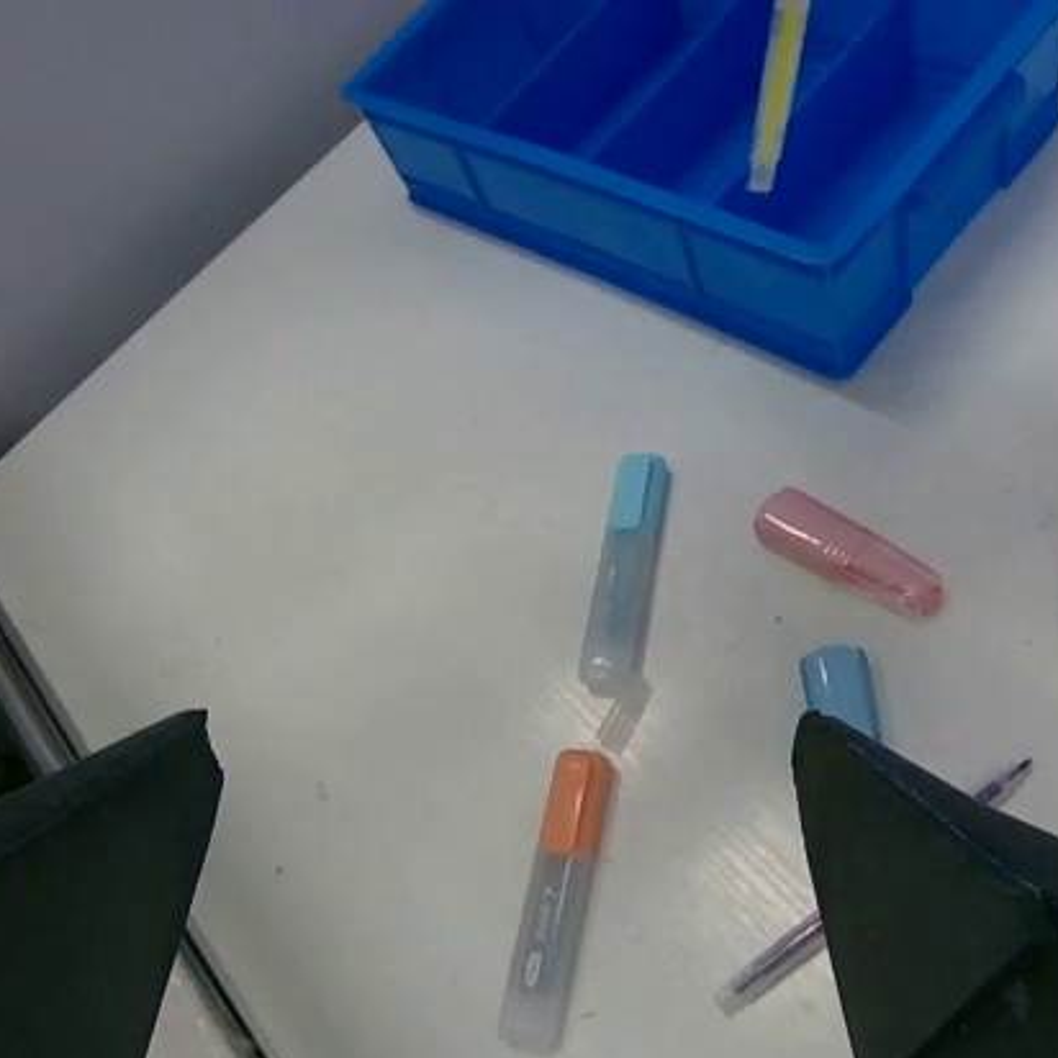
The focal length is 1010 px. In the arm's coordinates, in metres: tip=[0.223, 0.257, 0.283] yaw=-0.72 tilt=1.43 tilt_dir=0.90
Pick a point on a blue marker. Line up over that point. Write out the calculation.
Blue marker: pixel (617, 617)
Spot straight below the gripper: (788, 1020)
Gap right in the image: about -0.051 m
Gap up in the image: about 0.169 m
Image right, in the arm's axes = (cos(yaw), sin(yaw)) = (cos(-0.72), sin(-0.72)) = (0.752, -0.659)
Image up, in the arm's axes = (-sin(yaw), cos(yaw)) = (0.659, 0.752)
Move = gap right * image right + gap up * image up = -0.051 * (0.752, -0.659) + 0.169 * (0.659, 0.752) = (0.073, 0.161) m
New position = tip + move = (0.223, 0.257) + (0.073, 0.161) = (0.296, 0.418) m
Distance to move = sqrt(0.073^2 + 0.161^2) = 0.177 m
Lined up already (within 0.02 m)? 0.177 >= 0.02, so no
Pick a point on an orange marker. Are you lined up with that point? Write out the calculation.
Orange marker: pixel (584, 776)
Spot straight below the gripper: (788, 1020)
Gap right in the image: about -0.069 m
Gap up in the image: about 0.097 m
Image right, in the arm's axes = (cos(yaw), sin(yaw)) = (cos(-0.72), sin(-0.72)) = (0.752, -0.659)
Image up, in the arm's axes = (-sin(yaw), cos(yaw)) = (0.659, 0.752)
Move = gap right * image right + gap up * image up = -0.069 * (0.752, -0.659) + 0.097 * (0.659, 0.752) = (0.012, 0.118) m
New position = tip + move = (0.223, 0.257) + (0.012, 0.118) = (0.235, 0.375) m
Distance to move = sqrt(0.012^2 + 0.118^2) = 0.119 m
Lined up (within 0.02 m)? 0.119 >= 0.02, so no
